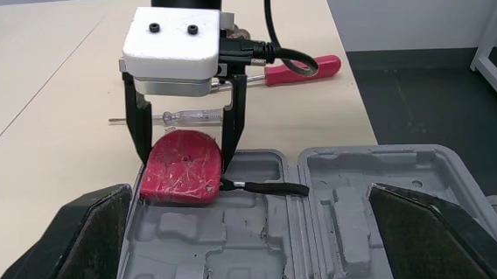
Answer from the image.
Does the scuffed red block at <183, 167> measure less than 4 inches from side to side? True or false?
True.

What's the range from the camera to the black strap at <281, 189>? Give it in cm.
25.0 centimeters.

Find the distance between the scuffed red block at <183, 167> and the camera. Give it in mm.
253 millimeters.

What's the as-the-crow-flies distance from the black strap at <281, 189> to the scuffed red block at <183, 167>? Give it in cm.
7.4 centimeters.

